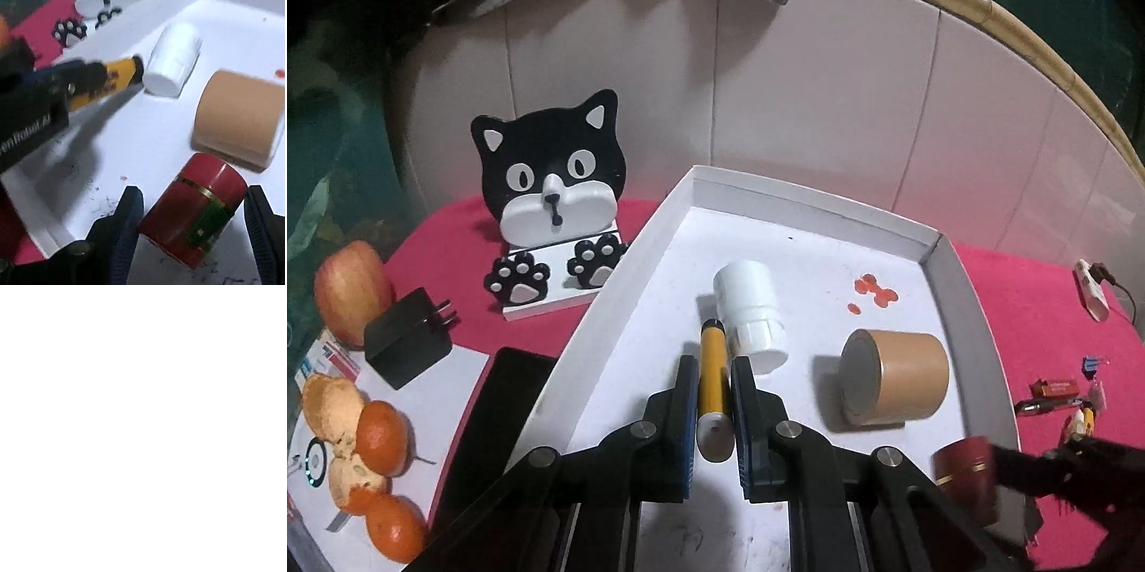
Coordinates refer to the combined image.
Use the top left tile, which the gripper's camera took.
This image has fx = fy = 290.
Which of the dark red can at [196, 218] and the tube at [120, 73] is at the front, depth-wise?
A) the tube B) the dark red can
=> B
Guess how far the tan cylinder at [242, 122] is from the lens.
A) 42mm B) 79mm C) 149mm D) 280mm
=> C
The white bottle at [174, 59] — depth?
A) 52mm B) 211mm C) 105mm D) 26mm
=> B
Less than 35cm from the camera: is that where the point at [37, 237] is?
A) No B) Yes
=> B
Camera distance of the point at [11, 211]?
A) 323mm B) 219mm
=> B
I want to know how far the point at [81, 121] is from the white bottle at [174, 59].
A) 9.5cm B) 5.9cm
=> A
